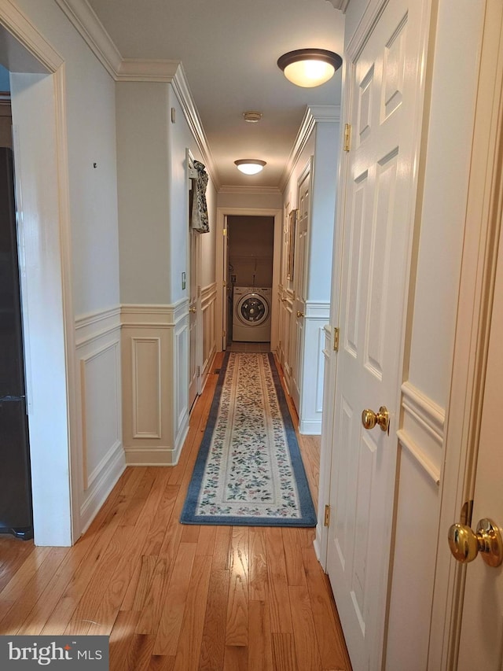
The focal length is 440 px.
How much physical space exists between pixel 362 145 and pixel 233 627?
1.73 metres

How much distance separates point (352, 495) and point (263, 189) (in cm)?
543

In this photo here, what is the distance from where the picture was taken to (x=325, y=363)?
1.99m

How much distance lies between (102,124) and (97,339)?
1.15m

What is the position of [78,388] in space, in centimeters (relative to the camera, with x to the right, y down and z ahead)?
(-80, 24, 201)

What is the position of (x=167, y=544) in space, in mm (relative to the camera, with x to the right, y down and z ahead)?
(-389, 972, 2029)

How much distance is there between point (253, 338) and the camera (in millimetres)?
7555

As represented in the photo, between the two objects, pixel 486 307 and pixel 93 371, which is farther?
pixel 93 371

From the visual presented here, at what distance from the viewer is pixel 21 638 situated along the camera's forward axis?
1484 mm

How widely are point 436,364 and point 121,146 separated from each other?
7.77ft

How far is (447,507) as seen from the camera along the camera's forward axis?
704mm

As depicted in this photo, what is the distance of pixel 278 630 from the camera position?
1563mm

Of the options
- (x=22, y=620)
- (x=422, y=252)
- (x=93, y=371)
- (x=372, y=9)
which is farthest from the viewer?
(x=93, y=371)

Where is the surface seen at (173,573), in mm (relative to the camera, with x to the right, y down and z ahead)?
(-329, 1001, 1834)

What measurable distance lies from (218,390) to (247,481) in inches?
78.1

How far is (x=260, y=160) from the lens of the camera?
4648mm

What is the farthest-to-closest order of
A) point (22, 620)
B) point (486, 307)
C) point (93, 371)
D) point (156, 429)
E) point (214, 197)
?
point (214, 197), point (156, 429), point (93, 371), point (22, 620), point (486, 307)

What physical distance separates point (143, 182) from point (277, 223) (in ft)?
12.6

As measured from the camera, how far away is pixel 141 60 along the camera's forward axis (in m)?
2.43

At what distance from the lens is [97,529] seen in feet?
6.98

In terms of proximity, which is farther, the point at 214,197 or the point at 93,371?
the point at 214,197

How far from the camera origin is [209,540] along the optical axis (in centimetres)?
206

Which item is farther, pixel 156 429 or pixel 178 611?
pixel 156 429
